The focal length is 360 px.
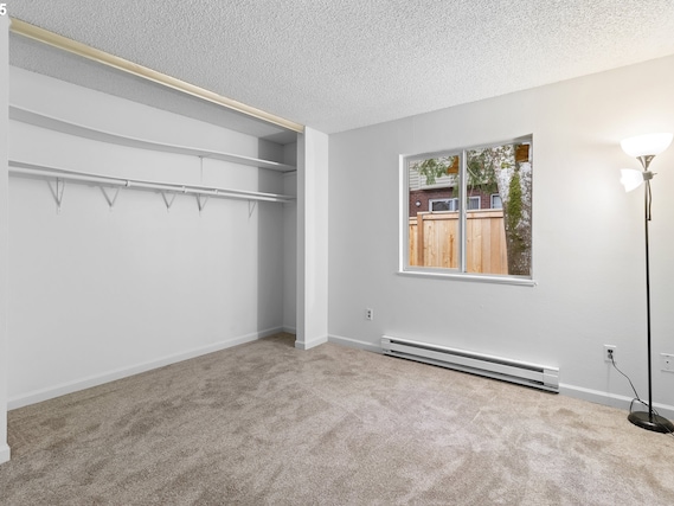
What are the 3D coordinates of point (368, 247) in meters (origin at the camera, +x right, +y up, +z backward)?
(0.34, 0.06, -3.87)

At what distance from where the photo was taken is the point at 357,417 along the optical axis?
239 centimetres

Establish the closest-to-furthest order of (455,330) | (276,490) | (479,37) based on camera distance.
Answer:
(276,490) → (479,37) → (455,330)

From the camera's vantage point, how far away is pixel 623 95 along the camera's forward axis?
255 centimetres

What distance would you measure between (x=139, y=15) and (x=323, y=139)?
2330mm

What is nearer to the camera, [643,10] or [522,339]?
[643,10]

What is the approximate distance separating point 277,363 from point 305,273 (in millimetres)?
983

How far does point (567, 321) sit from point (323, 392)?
1.92m

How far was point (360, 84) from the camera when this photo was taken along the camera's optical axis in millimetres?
2841

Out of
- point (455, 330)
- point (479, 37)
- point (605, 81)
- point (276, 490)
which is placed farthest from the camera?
point (455, 330)

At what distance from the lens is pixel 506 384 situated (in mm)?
2950

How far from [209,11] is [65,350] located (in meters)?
2.56

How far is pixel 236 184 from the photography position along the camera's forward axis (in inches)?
156

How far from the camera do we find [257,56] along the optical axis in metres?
2.41

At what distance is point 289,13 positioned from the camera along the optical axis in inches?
77.3

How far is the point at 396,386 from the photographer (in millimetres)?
2896

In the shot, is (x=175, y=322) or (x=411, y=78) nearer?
(x=411, y=78)

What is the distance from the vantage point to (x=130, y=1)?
73.2 inches

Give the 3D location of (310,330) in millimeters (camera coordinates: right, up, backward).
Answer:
(-284, -836, -3949)

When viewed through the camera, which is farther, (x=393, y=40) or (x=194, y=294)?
(x=194, y=294)

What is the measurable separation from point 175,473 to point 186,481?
100 millimetres

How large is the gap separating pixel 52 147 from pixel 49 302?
113 centimetres

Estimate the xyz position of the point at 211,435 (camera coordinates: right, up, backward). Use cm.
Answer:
(-75, -109, -216)
